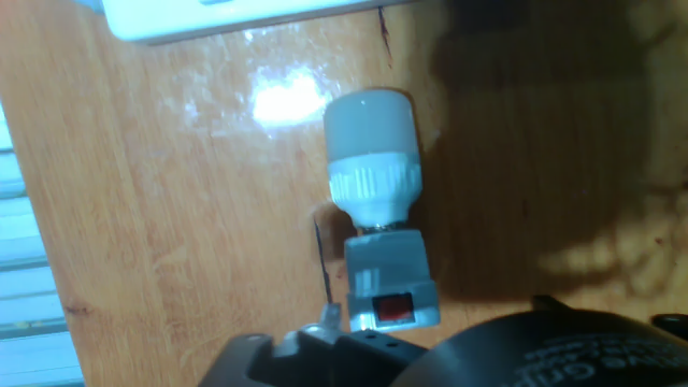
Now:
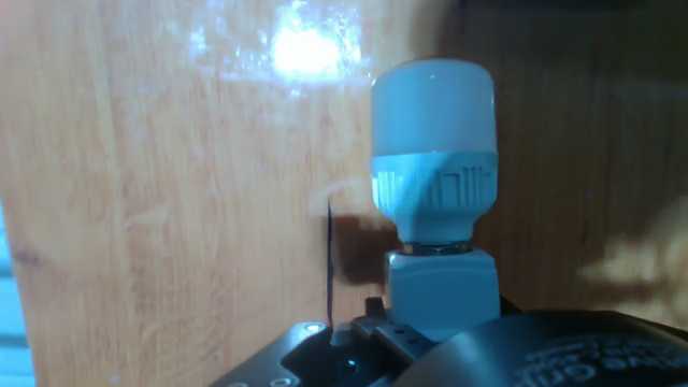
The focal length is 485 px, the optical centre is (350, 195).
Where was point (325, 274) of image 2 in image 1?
[322, 282]
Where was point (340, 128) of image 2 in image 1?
[312, 158]
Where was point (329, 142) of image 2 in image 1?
[306, 170]
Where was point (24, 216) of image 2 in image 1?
[71, 274]
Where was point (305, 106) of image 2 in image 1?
[282, 146]
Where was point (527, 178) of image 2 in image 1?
[470, 172]
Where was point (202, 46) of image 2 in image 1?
[195, 113]
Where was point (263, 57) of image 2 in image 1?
[243, 113]
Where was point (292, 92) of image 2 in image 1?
[270, 137]
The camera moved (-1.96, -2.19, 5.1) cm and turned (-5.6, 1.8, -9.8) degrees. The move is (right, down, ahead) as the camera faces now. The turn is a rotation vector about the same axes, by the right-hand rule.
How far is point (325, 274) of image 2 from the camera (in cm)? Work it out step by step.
Match in image 1: (322, 282)
Lens distortion: small
With the camera's turn undone = (322, 282) rotated by (5.6, -1.8, 9.8) degrees = (297, 227)
Disparity in y = 227 - 274 = -47 px
Pixels from centre = 227 - 195 = 32 px
Depth = (focal length * move down - pixels from centre * move ahead) / disparity = (485 * (-2.19) - 32 * 5.1) / (-47) = (-1062.15 - 163.2) / (-47) = -1225.35 / (-47) = 26.1 cm
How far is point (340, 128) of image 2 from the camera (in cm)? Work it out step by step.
Match in image 1: (312, 158)
Lens distortion: small
With the camera's turn undone = (312, 158) rotated by (5.6, -1.8, 9.8) degrees = (307, 102)
Disparity in x = 307 - 340 = -33 px
Pixels from centre = 307 - 350 = -43 px
Depth = (focal length * move right - pixels from centre * move ahead) / disparity = (485 * (-1.96) - (-43) * 5.1) / (-33) = (-950.6 - (-219.3)) / (-33) = -731.3 / (-33) = 22.2 cm
